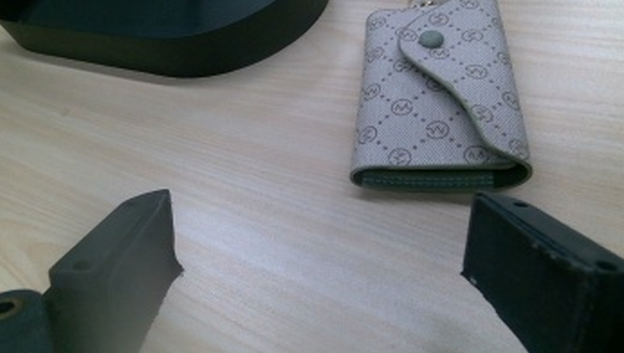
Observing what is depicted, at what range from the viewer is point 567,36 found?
202 millimetres

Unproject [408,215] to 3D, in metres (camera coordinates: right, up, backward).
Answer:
(0.039, -0.016, -0.161)

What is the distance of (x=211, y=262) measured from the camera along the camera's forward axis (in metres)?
0.164

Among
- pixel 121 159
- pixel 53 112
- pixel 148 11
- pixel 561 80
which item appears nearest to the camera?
pixel 561 80

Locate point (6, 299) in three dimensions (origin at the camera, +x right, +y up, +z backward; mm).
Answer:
(-50, -20, -59)

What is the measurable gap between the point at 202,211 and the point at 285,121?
0.063 meters

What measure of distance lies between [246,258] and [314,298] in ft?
0.111

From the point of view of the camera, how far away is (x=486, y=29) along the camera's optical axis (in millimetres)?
179

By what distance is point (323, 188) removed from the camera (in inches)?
6.91

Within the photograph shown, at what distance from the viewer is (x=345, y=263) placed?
15.3cm

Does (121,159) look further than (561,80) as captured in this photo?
Yes

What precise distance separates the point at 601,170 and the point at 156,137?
0.206 metres

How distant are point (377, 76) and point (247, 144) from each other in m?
0.071

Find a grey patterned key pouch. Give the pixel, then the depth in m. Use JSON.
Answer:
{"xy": [435, 87], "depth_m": 0.166}

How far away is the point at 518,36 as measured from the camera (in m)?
0.208

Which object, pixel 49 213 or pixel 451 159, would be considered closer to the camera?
pixel 451 159

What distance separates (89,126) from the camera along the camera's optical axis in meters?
0.229

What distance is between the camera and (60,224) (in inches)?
7.46
